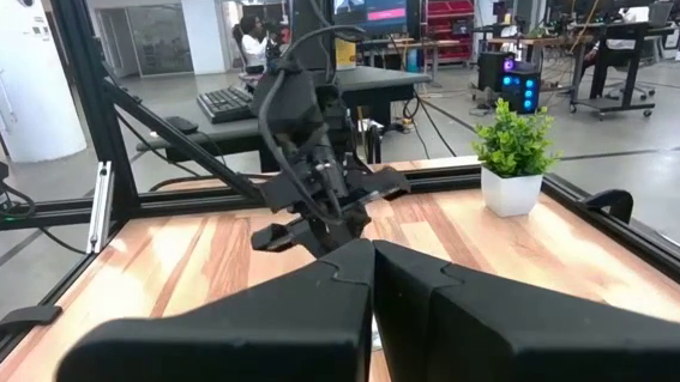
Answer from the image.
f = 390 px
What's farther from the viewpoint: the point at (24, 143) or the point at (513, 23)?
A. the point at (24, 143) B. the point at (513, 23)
B
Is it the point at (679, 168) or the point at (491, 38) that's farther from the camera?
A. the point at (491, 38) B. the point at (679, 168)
A
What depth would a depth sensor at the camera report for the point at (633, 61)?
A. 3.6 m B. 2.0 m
A
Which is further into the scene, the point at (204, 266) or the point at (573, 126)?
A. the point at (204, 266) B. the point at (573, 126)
B
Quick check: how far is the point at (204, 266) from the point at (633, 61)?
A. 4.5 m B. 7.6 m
A
